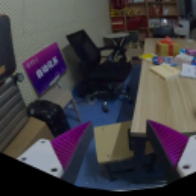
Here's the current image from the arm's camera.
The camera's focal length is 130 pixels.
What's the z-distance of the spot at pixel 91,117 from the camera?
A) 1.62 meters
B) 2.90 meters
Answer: A
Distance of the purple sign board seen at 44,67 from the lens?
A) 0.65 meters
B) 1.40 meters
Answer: B
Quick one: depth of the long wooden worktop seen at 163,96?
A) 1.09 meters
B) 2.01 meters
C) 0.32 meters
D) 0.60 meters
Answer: D
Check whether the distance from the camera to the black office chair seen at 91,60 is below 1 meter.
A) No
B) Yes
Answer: A
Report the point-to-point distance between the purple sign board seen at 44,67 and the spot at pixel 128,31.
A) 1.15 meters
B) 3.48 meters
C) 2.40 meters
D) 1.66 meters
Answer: C
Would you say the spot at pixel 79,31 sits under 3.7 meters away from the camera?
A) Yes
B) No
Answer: A
